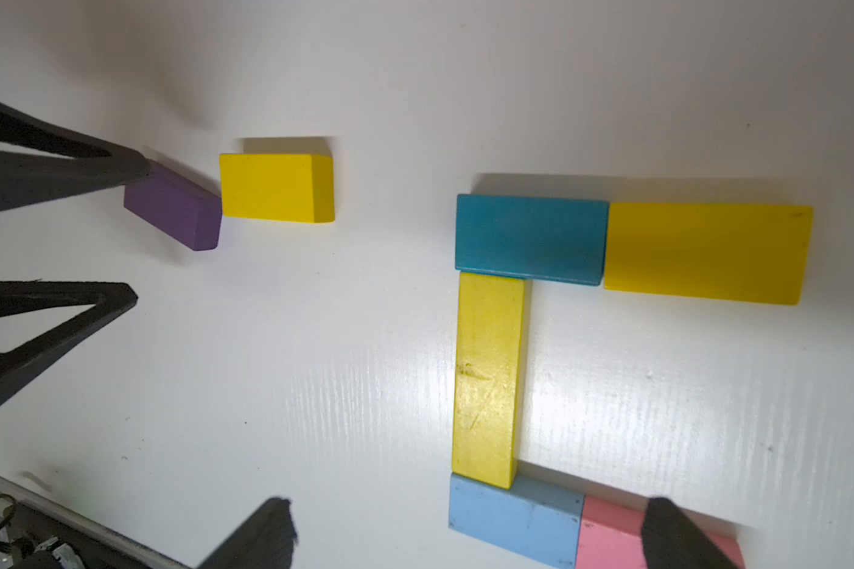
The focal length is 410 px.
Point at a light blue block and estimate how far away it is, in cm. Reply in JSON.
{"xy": [527, 520], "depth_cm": 18.0}
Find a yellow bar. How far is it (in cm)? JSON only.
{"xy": [271, 185], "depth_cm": 19.7}
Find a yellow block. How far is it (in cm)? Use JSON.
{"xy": [706, 251], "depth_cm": 13.9}
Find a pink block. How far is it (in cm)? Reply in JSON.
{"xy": [612, 565], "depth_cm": 16.8}
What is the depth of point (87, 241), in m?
0.273
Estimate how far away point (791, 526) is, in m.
0.156
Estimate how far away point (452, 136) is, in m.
0.175
